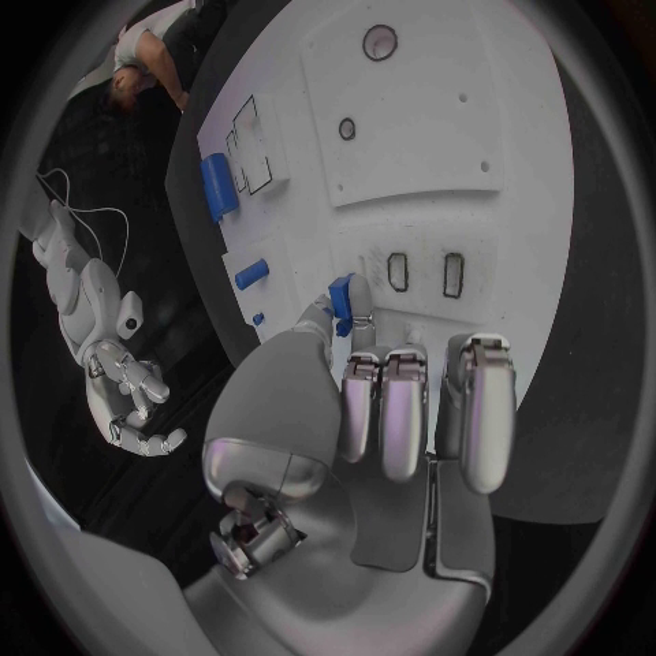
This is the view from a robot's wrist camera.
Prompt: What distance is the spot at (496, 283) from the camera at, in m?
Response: approximately 0.085 metres

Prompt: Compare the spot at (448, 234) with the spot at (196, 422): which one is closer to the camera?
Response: the spot at (448, 234)

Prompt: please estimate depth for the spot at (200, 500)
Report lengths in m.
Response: approximately 0.501 metres

